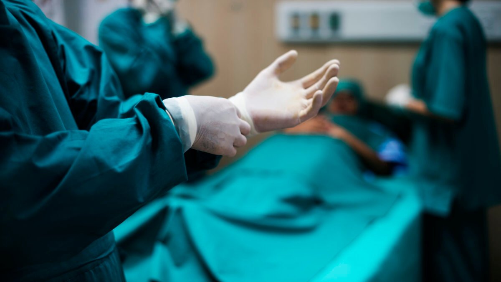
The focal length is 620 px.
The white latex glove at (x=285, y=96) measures 11 centimetres across.
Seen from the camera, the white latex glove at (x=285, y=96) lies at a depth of 104 centimetres.
